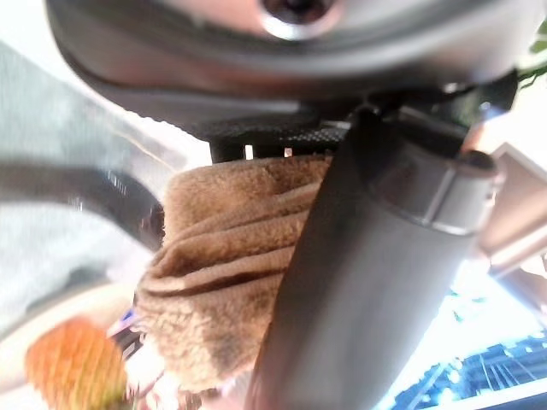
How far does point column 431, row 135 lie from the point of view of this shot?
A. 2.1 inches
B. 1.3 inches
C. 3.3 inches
A.

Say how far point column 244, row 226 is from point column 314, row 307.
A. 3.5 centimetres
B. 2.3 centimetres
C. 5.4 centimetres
A.

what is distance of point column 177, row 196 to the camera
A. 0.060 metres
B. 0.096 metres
B.

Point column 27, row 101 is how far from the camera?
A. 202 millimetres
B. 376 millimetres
A.

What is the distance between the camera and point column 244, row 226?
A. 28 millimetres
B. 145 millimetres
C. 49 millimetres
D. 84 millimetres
D.

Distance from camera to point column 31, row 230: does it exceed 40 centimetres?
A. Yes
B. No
B.

